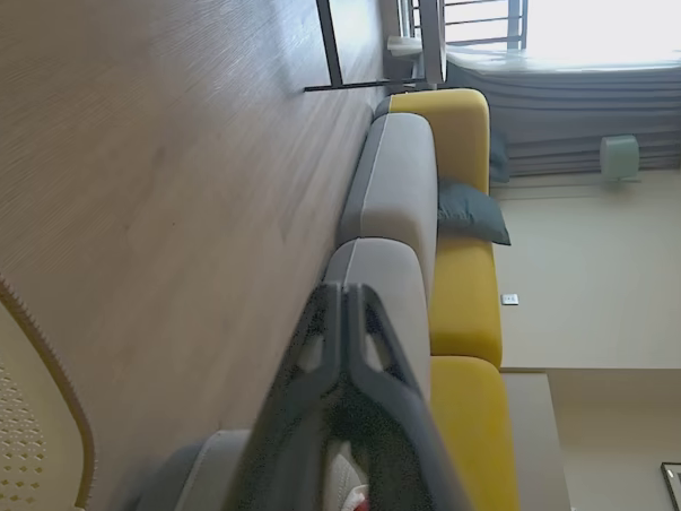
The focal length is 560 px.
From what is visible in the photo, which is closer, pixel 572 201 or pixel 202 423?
pixel 202 423

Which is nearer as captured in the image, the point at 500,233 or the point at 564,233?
the point at 500,233

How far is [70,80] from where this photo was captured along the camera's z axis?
0.74 m

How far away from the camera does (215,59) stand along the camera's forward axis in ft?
3.80

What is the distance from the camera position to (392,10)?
3.67 meters

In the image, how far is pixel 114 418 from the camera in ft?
2.68

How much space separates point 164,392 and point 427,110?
8.055 ft

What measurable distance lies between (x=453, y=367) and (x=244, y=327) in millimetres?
1177

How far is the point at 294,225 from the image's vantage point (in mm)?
1654

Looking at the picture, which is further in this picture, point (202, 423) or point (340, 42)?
point (340, 42)

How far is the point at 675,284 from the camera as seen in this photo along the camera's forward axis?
2.95 metres

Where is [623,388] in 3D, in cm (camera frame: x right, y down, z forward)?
(135.8, 63.8, 262.0)

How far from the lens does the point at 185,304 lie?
3.368 feet

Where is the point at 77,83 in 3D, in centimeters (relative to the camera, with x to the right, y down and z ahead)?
(-36.0, -23.6, 75.0)

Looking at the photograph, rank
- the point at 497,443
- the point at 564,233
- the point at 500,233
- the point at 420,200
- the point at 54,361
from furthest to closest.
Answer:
the point at 564,233
the point at 500,233
the point at 420,200
the point at 497,443
the point at 54,361

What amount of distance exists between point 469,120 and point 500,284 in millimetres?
935

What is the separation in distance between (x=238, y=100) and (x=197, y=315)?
0.52 m

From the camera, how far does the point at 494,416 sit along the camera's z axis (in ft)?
6.70

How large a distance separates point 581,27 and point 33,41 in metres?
3.85

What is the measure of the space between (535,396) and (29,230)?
7.660 feet

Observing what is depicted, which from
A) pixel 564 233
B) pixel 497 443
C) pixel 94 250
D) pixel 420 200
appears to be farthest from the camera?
pixel 564 233

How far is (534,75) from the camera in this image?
3.64 m

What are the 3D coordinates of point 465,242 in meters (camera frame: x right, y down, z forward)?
(0.648, -0.071, 2.855)
